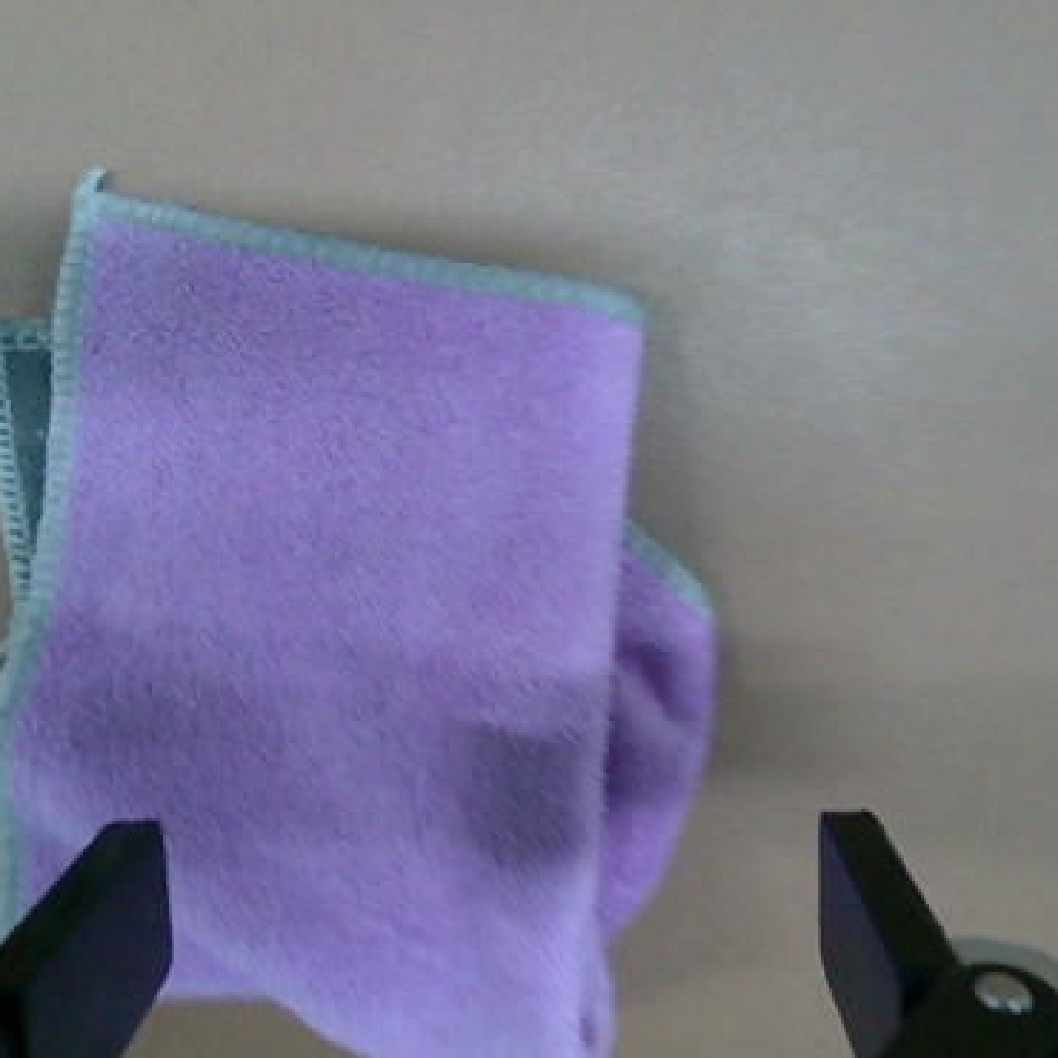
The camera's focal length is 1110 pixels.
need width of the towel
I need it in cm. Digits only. 13.2
